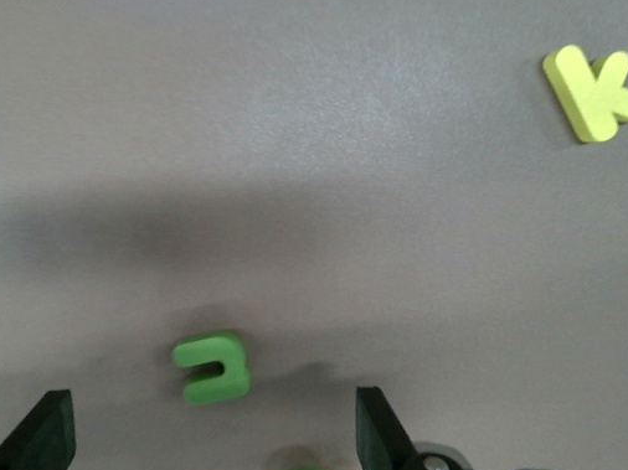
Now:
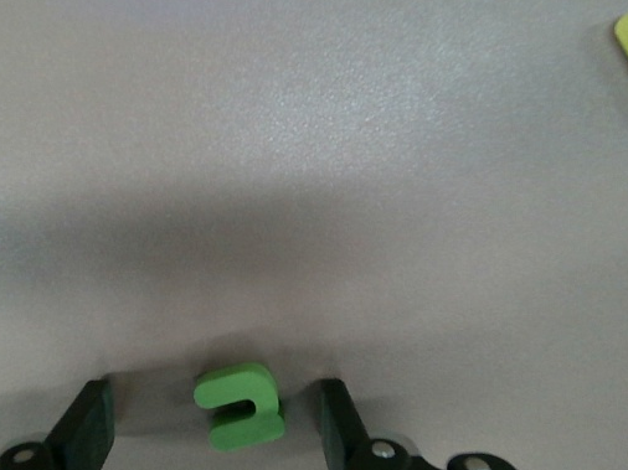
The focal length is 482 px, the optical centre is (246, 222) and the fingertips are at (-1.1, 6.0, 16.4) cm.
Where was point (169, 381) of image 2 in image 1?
[151, 343]
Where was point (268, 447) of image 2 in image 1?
[234, 402]
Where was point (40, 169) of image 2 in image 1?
[48, 156]
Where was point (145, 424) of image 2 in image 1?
[127, 382]
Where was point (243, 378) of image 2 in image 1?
[215, 342]
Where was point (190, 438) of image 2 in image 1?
[167, 392]
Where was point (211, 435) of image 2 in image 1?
[186, 390]
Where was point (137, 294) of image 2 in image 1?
[125, 271]
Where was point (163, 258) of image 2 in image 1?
[151, 238]
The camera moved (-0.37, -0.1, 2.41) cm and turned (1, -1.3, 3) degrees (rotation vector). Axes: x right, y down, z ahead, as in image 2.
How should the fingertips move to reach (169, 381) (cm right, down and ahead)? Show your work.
In image 1: (151, 343)
Lens distortion: small
With the camera's turn undone = (151, 343) rotated by (-1, 1.3, -3) degrees = (169, 356)
Disparity in y = 356 - 381 = -25 px
Pixels from centre = 356 - 222 = 134 px
Depth = (focal length * move down - pixels from centre * move ahead) / disparity = (482 * (-0.1) - 134 * 2.41) / (-25) = (-48.2 - 322.94) / (-25) = -371.14 / (-25) = 14.8 cm
Right of the camera = (x - centre x) * depth / focal length = (169 - 246) * 14.8 / 482 = -2.4 cm
Down from the camera = (y - centre y) * depth / focal length = (381 - 222) * 14.8 / 482 = 4.9 cm
Offset = (right, down, depth) - fingertips = (-2.4, 4.9, 14.8) - (-1.1, 6.0, 16.4) = (-1.3, -1.1, -1.6) cm
Between the fingers? maybe
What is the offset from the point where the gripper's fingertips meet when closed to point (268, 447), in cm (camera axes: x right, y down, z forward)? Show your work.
In image 1: (234, 402)
Lens distortion: small
With the camera's turn undone = (234, 402) rotated by (-1, 1.3, -3) degrees = (255, 412)
Disparity in y = 412 - 447 = -35 px
Pixels from centre = 412 - 222 = 190 px
Depth = (focal length * move down - pixels from centre * move ahead) / disparity = (482 * (-0.1) - 190 * 2.41) / (-35) = (-48.2 - 457.9) / (-35) = -506.1 / (-35) = 14.5 cm
Right of the camera = (x - centre x) * depth / focal length = (268 - 246) * 14.5 / 482 = 0.7 cm
Down from the camera = (y - centre y) * depth / focal length = (447 - 222) * 14.5 / 482 = 6.8 cm
Offset = (right, down, depth) - fingertips = (0.7, 6.8, 14.5) - (-1.1, 6.0, 16.4) = (1.8, 0.8, -1.9) cm
Between the fingers? yes
